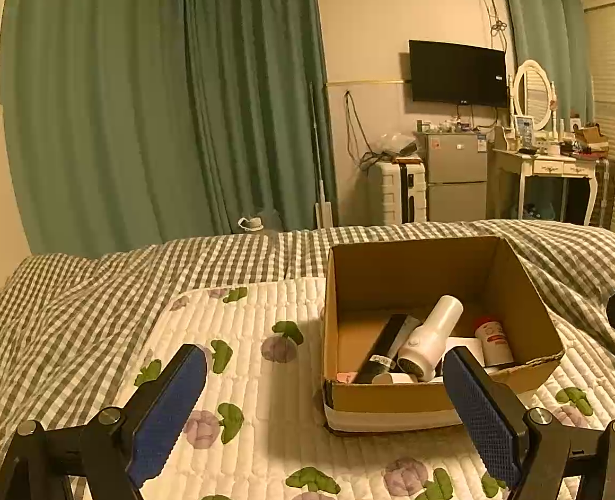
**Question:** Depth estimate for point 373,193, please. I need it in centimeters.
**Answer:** 202.8

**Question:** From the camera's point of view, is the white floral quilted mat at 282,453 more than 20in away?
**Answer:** No.

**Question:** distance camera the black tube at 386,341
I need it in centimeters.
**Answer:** 35.8

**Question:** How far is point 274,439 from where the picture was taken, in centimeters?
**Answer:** 27.9

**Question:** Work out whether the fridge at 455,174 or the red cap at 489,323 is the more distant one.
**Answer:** fridge

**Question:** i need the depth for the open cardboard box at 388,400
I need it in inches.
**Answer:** 9.2

